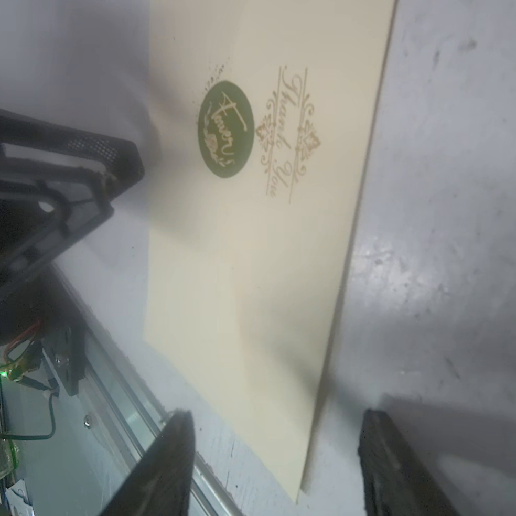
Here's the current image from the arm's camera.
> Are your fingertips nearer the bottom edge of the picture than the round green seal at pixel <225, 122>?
Yes
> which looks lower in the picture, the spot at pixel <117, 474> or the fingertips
The spot at pixel <117, 474>
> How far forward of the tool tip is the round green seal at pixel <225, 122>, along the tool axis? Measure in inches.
2.4 in
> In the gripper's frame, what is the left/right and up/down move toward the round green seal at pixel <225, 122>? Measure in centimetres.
Left 1.3 cm; up 6.3 cm
